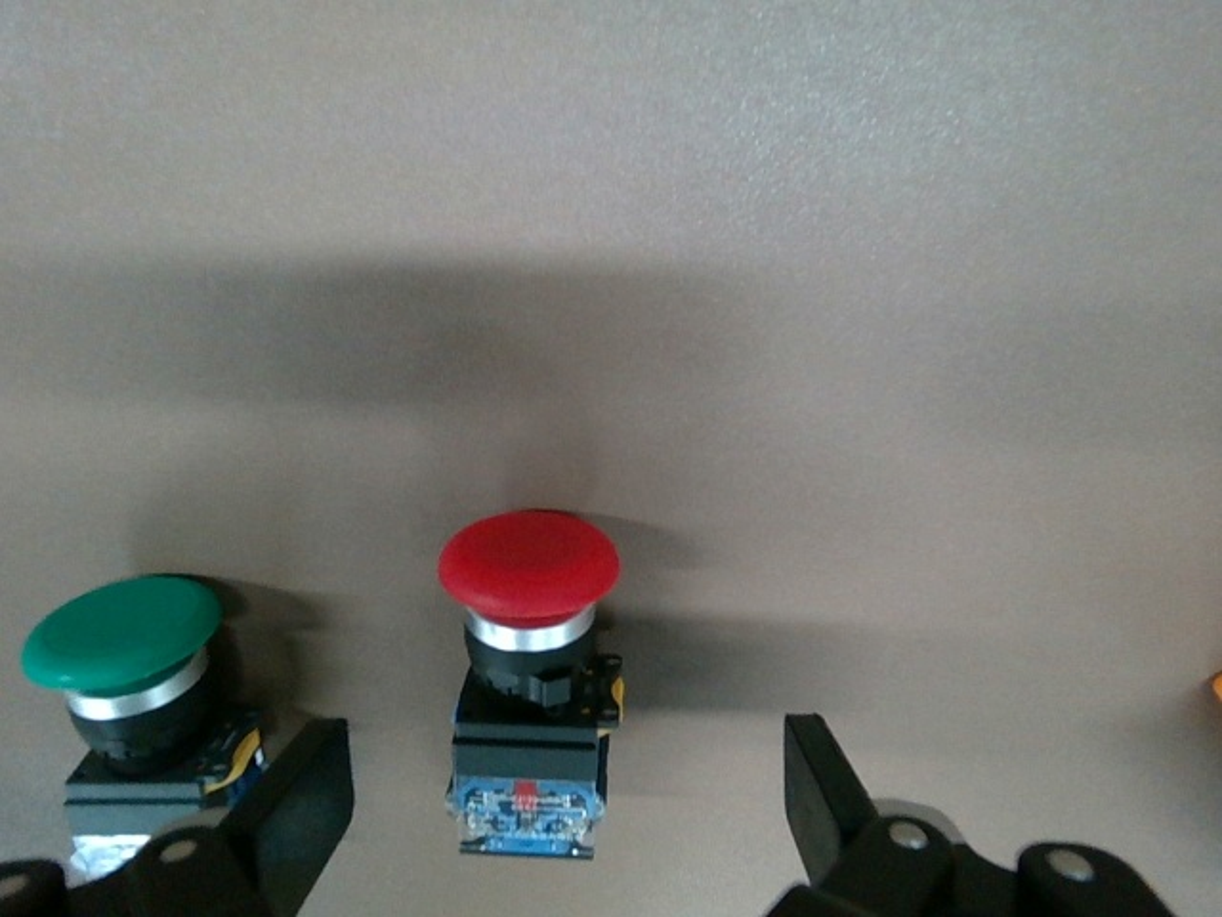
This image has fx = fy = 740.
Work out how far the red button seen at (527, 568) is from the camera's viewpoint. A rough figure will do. It's roughly 0.15 meters from the lens.
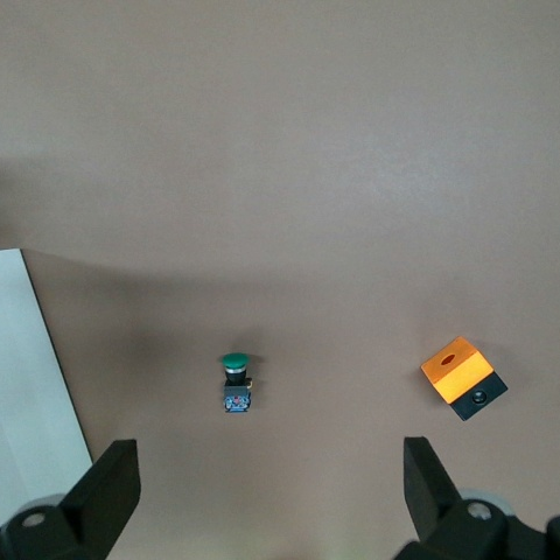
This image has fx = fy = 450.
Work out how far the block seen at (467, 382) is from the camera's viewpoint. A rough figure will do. It's roughly 0.57 meters from the lens.
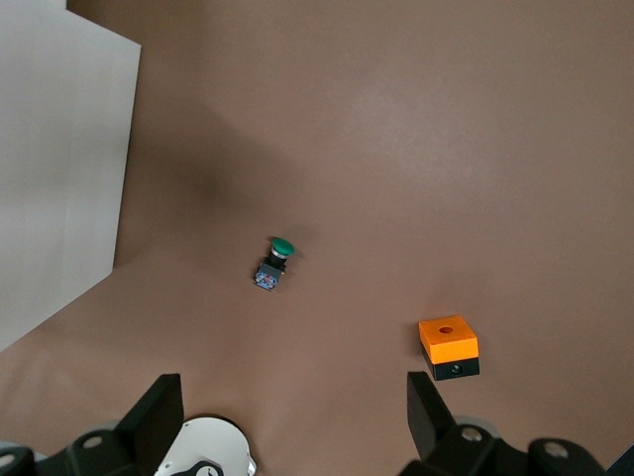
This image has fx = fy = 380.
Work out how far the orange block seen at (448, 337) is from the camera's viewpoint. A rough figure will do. It's roughly 0.59 meters from the lens.
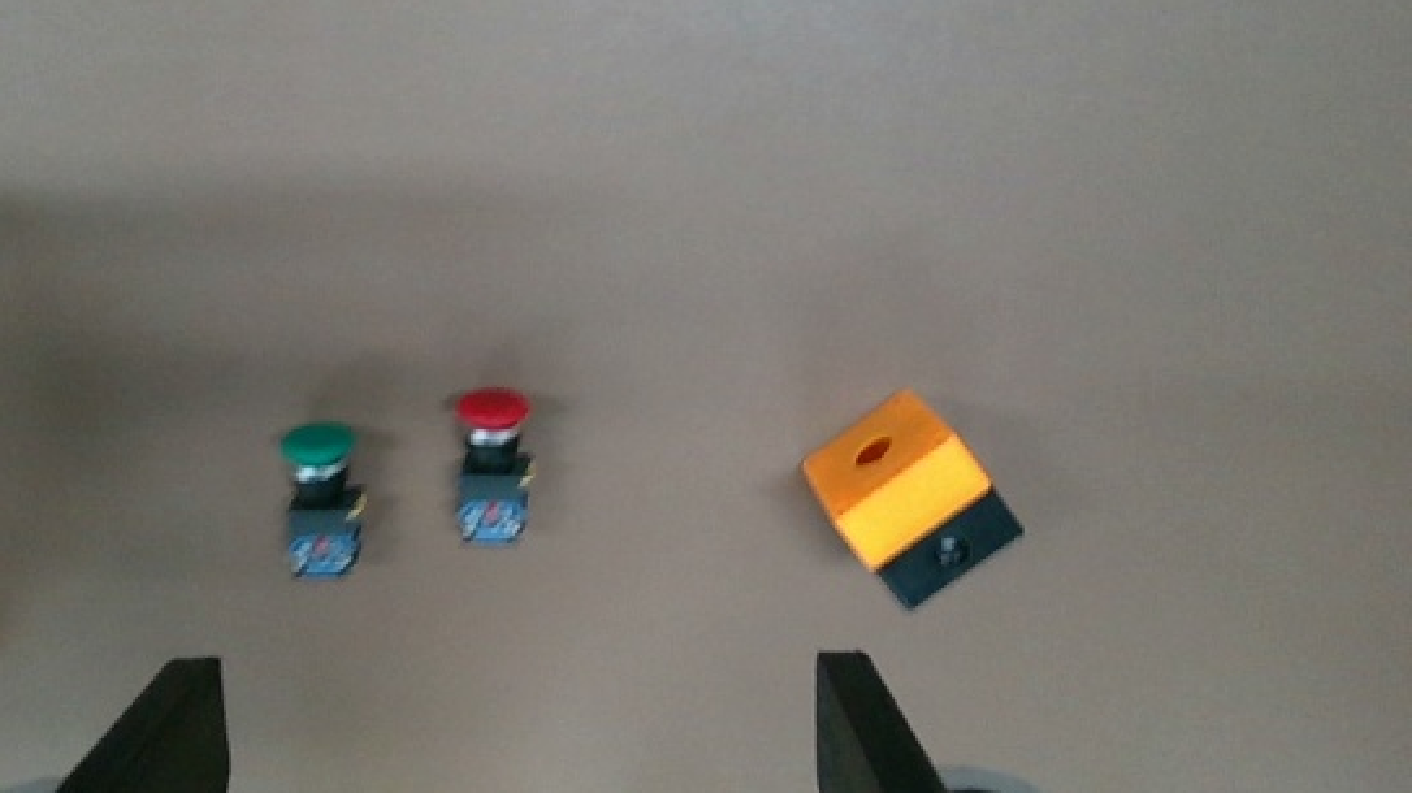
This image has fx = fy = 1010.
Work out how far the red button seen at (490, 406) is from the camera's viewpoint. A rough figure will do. It's roughly 0.53 meters from the lens.
